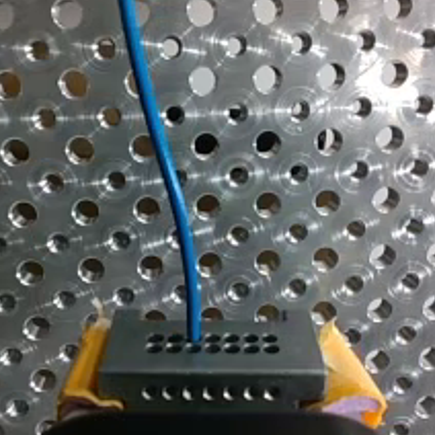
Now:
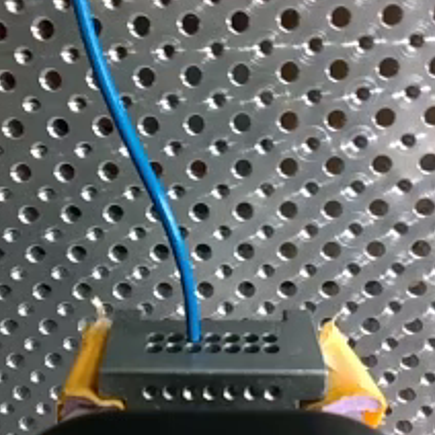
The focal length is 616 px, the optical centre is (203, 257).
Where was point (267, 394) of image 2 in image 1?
moved
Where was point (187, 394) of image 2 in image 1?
moved
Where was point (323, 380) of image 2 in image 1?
on the gripper
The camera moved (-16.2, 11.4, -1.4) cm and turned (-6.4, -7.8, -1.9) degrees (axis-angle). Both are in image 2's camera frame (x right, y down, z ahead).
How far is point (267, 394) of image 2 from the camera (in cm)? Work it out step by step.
In image 1: it moved, so can't triangulate
Estimated depth ≈ 12.2 cm
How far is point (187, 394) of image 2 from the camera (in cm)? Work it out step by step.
In image 1: it moved, so can't triangulate
Estimated depth ≈ 12.2 cm
